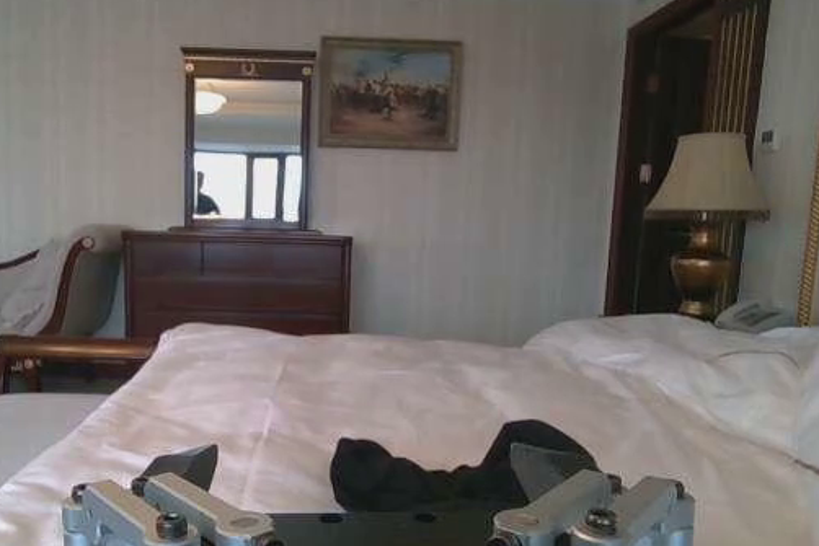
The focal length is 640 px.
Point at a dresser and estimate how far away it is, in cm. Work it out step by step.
Pixel: (271, 281)
Endpoints: (127, 284), (350, 280)
Span in the image = √((350 - 127)² + (284 - 280)²) = 223 px
True span ≈ 113.6 cm
Depth = focal length · true span / span in the image = 640 · 113.6 / 223 = 326.0 cm
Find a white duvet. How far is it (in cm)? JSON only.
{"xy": [684, 400], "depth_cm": 116.3}
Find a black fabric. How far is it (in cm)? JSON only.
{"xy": [372, 479], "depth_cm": 64.7}
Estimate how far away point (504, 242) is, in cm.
379.6
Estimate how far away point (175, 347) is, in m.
1.548
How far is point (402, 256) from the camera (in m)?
3.786
